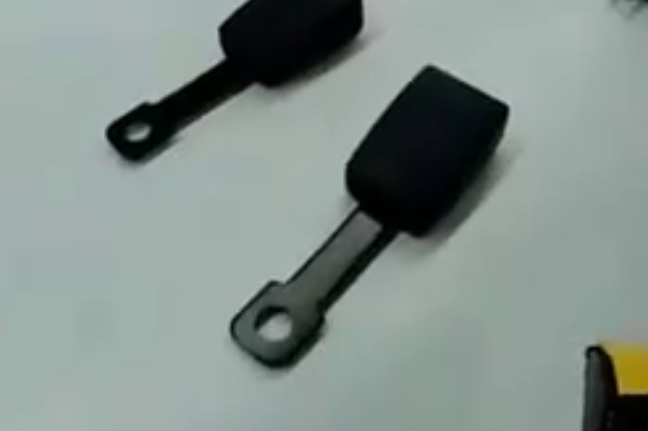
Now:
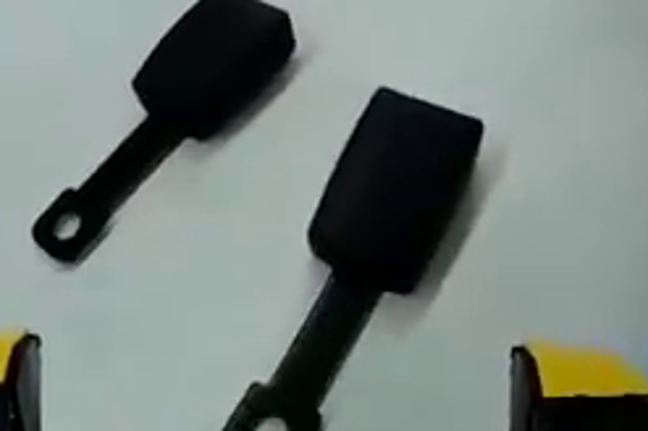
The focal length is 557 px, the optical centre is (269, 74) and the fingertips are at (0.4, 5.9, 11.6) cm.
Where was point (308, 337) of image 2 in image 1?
[326, 254]
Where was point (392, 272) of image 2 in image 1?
[410, 216]
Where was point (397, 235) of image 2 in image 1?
[420, 186]
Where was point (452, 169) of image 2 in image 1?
[477, 141]
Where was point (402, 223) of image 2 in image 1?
[426, 177]
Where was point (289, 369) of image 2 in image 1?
[305, 276]
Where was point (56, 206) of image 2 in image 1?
[131, 114]
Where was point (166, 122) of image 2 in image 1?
[240, 66]
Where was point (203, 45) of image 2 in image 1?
[283, 11]
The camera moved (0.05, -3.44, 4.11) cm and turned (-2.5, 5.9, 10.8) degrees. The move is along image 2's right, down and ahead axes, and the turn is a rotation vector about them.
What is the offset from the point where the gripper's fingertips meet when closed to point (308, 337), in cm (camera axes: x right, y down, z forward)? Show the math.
In image 1: (326, 254)
Lens distortion: too large to triangulate
Depth by eye ≈ 18.9 cm
Right of the camera ≈ 1.4 cm
Down from the camera ≈ 9.7 cm
Offset = (right, down, depth) − fingertips = (1.4, 9.7, 18.9) − (0.4, 5.9, 11.6) = (1.0, 3.8, 7.3) cm
Between the fingers? no
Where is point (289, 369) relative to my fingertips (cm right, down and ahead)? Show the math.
In image 1: (305, 276)
Lens distortion: too large to triangulate
Depth by eye ≈ 18.2 cm
Right of the camera ≈ 0.7 cm
Down from the camera ≈ 10.7 cm
Offset = (right, down, depth) − fingertips = (0.7, 10.7, 18.2) − (0.4, 5.9, 11.6) = (0.3, 4.8, 6.6) cm
Between the fingers? no
